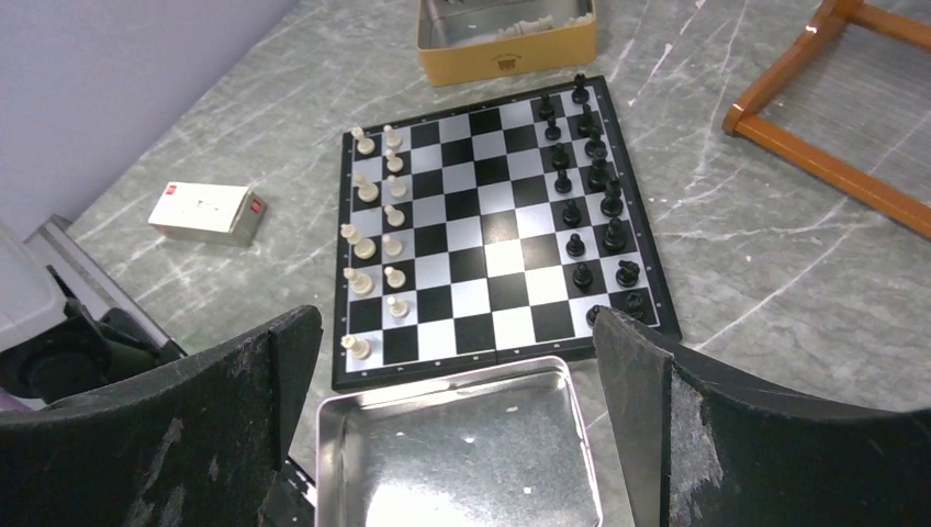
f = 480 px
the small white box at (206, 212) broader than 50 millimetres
yep
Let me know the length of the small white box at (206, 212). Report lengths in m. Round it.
0.12 metres
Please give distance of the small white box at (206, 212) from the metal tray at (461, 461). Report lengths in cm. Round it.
36 centimetres
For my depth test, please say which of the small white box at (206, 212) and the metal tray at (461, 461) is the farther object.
the small white box
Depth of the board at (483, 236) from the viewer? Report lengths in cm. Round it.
43 centimetres
